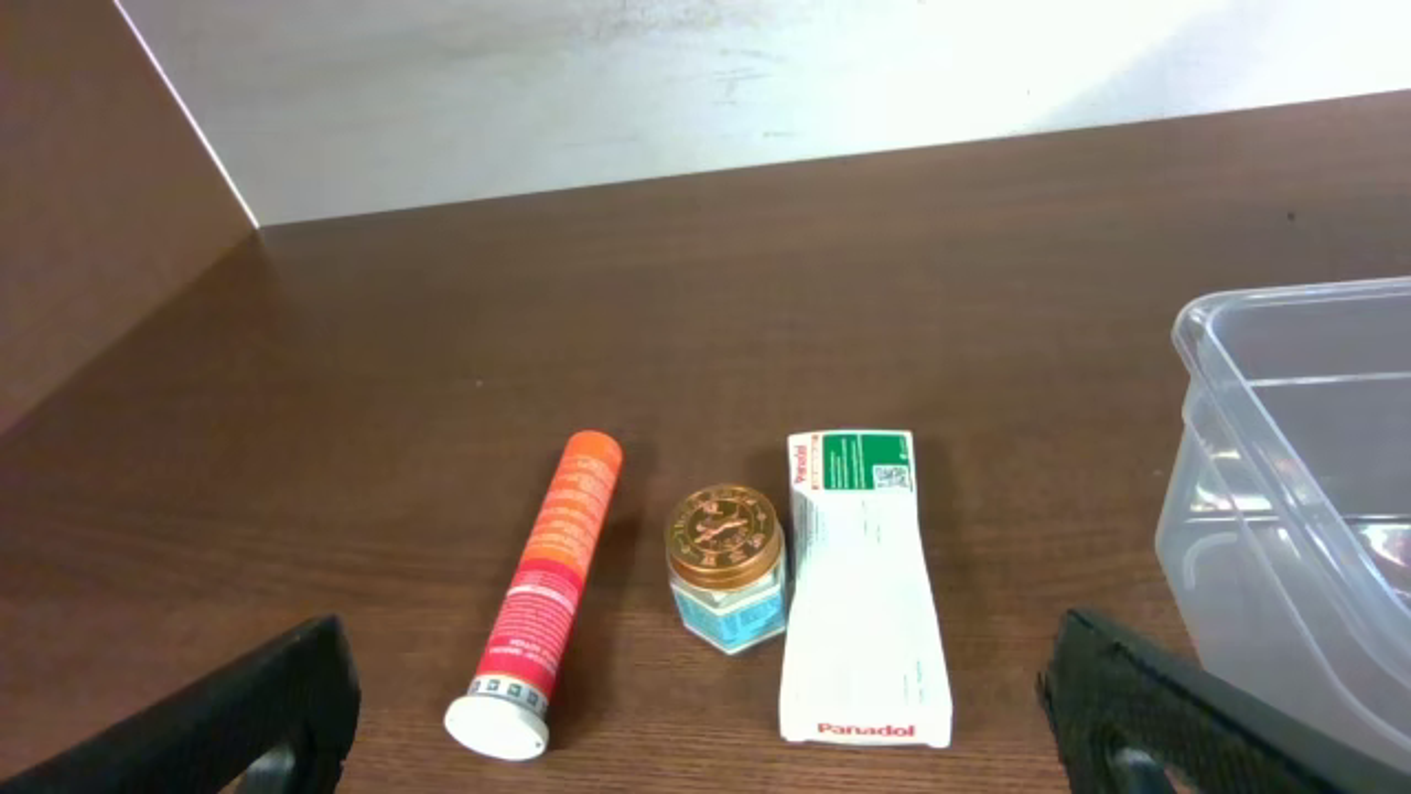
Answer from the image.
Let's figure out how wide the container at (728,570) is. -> Approximately 4.0 centimeters.
